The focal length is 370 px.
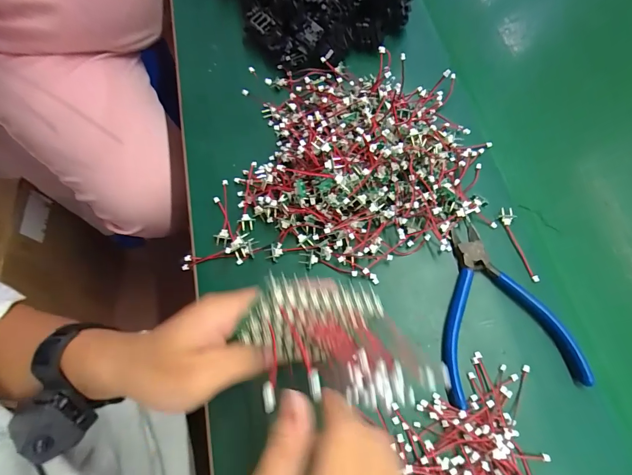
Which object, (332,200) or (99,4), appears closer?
(332,200)

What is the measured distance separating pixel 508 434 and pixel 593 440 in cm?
45.2

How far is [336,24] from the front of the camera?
386 millimetres

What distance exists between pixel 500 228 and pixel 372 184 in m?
0.12

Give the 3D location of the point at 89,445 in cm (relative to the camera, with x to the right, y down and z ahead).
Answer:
(-23.0, 21.1, 37.1)

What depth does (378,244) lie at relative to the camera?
12.47 inches

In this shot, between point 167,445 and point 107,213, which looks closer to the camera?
point 167,445

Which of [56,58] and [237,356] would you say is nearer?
[237,356]

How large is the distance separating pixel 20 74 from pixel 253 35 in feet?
1.17

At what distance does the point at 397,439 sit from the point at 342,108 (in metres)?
0.28

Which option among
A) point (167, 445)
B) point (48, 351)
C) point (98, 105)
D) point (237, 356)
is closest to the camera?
point (237, 356)

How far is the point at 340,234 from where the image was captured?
31.8 cm

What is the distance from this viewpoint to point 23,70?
1.673 ft

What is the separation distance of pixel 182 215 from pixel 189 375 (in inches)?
13.99

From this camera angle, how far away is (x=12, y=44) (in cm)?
49.4

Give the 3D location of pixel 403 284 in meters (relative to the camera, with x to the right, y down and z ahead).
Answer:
(0.075, 0.040, 0.312)

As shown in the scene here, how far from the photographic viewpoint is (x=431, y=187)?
0.32 metres

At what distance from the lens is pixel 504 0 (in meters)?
1.00

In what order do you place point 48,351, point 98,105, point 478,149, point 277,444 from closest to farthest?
point 277,444 < point 48,351 < point 478,149 < point 98,105

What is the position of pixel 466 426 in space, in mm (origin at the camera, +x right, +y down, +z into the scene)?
(107, 134, 259)

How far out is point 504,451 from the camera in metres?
0.25

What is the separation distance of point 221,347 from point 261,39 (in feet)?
1.07

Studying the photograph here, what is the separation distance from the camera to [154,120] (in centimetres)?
56.9
